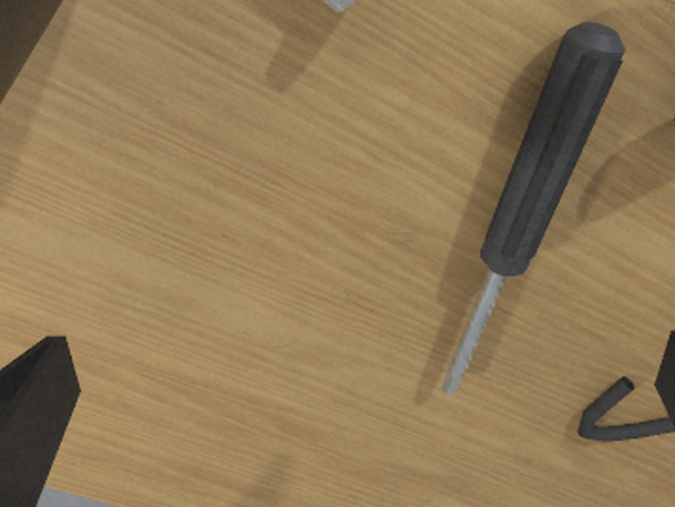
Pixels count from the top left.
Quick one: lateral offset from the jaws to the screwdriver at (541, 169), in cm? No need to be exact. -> right by 5
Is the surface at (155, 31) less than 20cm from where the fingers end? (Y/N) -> Y
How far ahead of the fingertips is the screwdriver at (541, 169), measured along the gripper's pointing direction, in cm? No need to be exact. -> 6
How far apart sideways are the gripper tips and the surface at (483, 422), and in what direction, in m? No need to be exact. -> right by 0.05
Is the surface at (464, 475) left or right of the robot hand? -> right
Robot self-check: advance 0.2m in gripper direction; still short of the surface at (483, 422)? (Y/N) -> N
